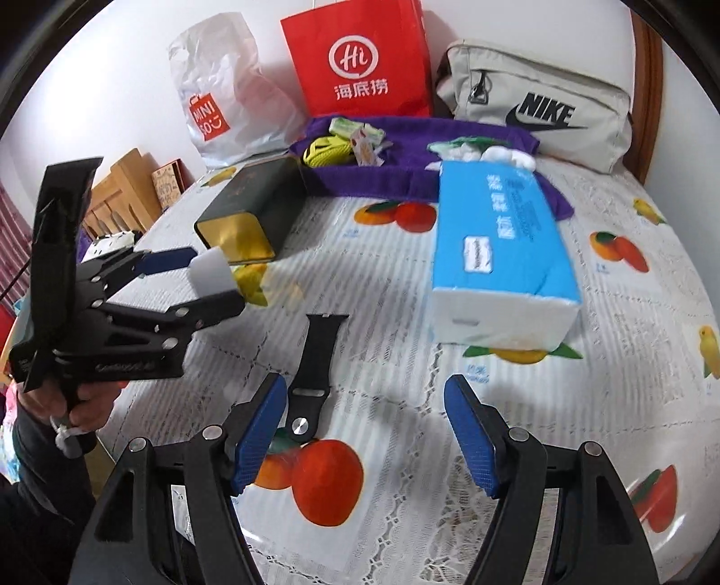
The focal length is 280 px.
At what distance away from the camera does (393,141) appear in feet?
1.26

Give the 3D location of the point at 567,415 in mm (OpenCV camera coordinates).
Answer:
(125, 68, 128)

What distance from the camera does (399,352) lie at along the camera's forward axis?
0.585ft

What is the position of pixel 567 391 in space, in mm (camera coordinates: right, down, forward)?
(129, 55, 137)

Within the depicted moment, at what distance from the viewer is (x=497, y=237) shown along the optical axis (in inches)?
5.73

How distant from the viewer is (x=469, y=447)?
8.1 cm

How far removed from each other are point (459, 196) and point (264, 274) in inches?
7.22

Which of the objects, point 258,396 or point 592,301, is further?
point 592,301

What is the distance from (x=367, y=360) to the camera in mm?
178

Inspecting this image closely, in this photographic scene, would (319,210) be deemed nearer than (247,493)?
No

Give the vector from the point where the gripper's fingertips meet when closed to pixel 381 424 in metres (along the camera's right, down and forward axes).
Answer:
(0.008, 0.033, 0.022)

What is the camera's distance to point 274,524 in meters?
0.12

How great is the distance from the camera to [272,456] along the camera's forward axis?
14.7cm

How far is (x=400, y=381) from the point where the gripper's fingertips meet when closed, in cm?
4.3

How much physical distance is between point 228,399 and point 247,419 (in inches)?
4.65

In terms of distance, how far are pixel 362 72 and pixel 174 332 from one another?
0.48 meters

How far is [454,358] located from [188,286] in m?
0.28

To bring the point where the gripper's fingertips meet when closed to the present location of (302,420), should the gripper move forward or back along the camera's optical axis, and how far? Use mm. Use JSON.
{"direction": "forward", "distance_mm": 26}

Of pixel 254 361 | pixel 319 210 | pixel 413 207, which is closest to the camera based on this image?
pixel 254 361

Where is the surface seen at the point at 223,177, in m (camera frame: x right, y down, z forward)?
(-0.278, -0.251, 0.447)

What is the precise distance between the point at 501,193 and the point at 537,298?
0.09m

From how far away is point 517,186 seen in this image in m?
0.17

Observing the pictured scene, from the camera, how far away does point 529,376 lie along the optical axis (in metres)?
0.15

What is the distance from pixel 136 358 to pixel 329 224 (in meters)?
0.22

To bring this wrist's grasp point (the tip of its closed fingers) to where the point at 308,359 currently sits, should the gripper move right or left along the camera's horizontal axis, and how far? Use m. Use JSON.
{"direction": "left", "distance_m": 0.041}

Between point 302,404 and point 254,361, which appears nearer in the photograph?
point 302,404

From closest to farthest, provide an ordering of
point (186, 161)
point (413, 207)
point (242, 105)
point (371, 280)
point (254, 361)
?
point (254, 361), point (371, 280), point (413, 207), point (242, 105), point (186, 161)
